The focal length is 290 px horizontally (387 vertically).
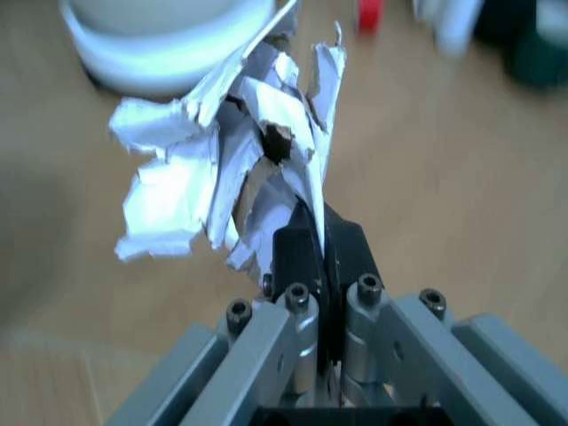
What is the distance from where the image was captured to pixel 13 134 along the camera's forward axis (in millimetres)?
516

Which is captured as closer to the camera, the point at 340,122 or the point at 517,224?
the point at 517,224

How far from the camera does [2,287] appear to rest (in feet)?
1.208

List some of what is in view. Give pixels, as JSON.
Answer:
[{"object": "torn sheet", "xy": [233, 168]}]

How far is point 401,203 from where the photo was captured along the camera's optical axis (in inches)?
16.78

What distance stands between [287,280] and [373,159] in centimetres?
41.0

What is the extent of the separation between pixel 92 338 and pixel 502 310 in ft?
1.622

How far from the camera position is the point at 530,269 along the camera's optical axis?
0.371m

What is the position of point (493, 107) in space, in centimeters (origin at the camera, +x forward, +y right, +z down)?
(53.2, 39.6, -14.6)

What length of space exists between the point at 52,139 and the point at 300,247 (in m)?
0.590

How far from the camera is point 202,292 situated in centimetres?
36.2

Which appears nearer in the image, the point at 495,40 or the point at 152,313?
the point at 152,313

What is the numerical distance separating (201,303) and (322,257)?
0.279 meters

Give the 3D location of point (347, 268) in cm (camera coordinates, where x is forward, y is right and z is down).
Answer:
(10.3, 2.3, 1.5)

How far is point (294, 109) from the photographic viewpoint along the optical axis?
12.2cm

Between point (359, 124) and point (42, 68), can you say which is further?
point (42, 68)

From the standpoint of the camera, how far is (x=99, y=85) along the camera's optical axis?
58.7cm

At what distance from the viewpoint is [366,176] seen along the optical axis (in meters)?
0.454
